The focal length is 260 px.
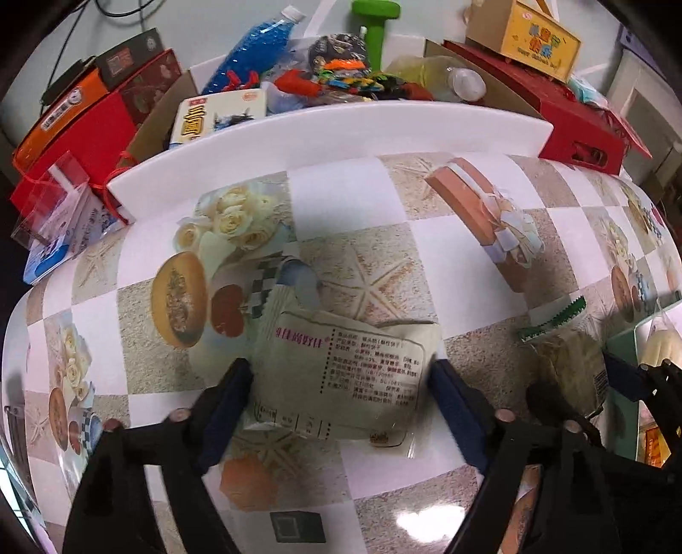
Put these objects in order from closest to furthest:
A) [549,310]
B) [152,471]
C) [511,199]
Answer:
[152,471] → [549,310] → [511,199]

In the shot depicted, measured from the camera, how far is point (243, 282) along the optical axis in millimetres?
126

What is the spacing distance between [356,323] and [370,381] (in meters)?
0.024

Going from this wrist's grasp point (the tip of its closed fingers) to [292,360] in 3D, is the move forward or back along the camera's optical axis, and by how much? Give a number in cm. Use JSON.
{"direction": "back", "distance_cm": 3.0}

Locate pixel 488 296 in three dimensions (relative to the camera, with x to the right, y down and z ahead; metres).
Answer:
(0.081, 0.002, 0.127)

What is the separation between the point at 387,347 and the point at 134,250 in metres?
0.163

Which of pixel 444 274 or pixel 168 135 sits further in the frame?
pixel 168 135

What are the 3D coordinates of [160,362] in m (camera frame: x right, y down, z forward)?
(-0.098, 0.038, 0.115)

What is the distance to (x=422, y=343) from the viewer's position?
0.362 feet

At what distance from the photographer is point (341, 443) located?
106mm

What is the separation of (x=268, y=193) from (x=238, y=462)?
148mm

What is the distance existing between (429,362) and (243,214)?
0.125m

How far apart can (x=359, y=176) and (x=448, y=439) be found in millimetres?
154

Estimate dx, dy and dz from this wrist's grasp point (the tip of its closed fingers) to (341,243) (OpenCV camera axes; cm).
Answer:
(0.1, -6.0, 0.3)

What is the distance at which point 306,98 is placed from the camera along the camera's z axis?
0.787ft

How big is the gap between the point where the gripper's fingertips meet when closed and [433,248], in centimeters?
7.8

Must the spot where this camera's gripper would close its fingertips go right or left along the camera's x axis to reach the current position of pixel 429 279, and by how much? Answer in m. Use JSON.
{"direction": "right", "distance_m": 0.046}

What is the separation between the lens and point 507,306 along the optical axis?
12.6 centimetres

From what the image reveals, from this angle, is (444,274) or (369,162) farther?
(369,162)

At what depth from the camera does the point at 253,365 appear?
0.105 m

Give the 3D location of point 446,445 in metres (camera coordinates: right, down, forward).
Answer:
(0.051, 0.073, 0.103)

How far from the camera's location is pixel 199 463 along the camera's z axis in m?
0.056

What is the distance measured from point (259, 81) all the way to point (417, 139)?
0.239 m

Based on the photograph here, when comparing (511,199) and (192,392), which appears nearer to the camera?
(192,392)

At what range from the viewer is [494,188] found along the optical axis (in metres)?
0.150

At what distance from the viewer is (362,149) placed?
168 mm

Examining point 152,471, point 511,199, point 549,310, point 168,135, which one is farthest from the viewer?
point 168,135
